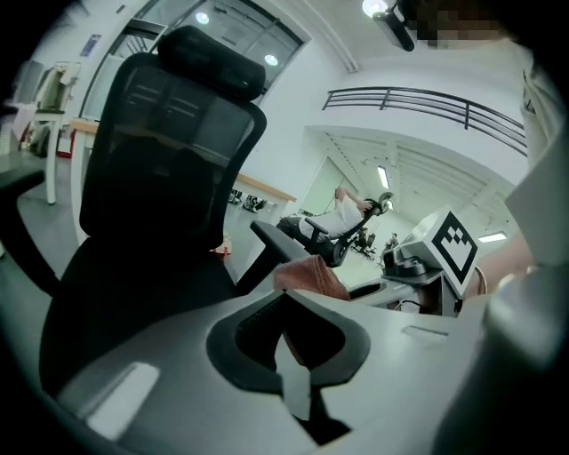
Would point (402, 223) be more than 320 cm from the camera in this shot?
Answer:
yes
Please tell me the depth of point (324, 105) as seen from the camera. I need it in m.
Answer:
2.677 m
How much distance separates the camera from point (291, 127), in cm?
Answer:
271.0 cm
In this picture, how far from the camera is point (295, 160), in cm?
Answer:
323.1 cm
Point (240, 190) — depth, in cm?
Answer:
53.5 cm
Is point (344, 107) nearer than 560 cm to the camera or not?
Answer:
yes
